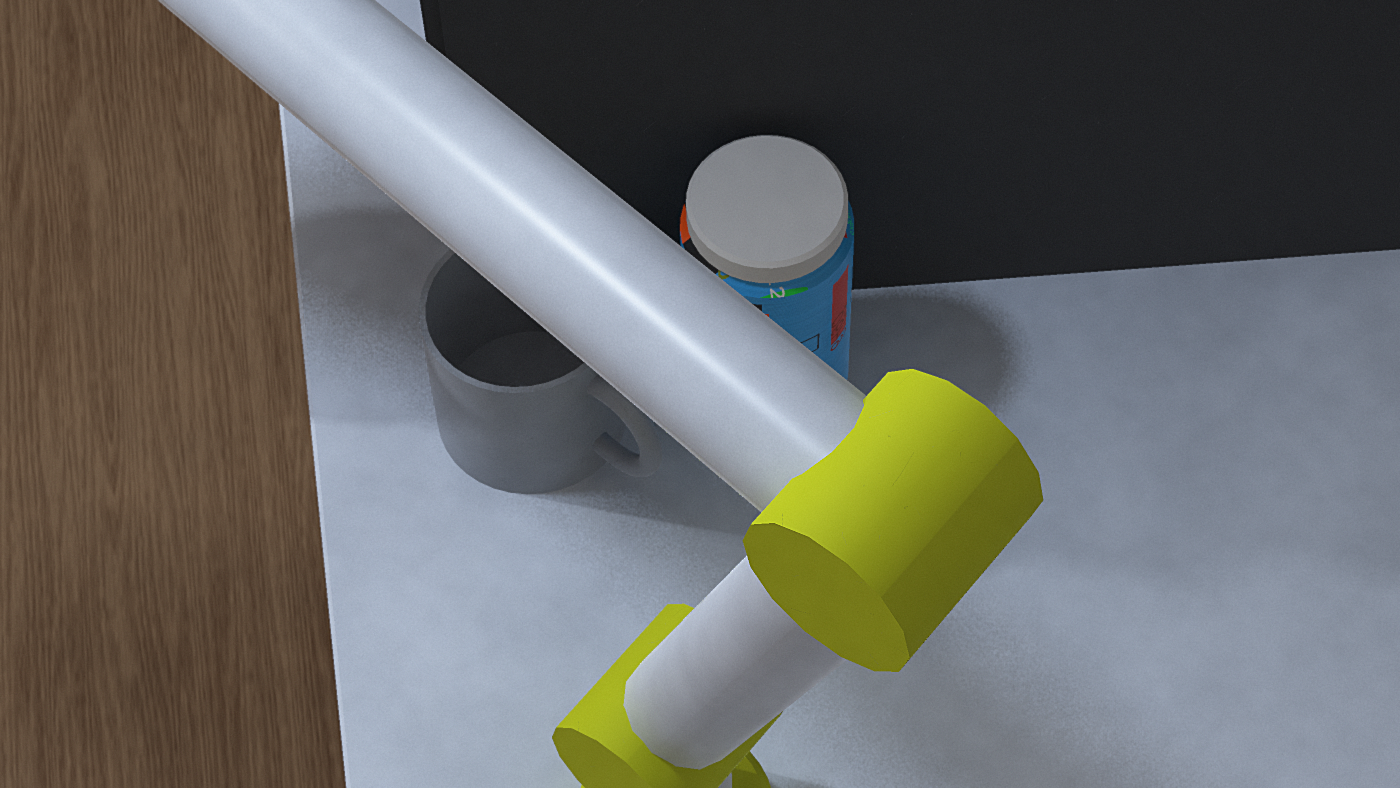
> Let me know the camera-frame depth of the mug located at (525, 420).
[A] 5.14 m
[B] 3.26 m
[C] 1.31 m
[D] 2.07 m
C
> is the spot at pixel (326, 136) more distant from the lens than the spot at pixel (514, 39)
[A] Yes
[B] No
B
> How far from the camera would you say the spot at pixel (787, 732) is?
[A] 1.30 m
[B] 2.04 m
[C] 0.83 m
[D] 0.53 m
A
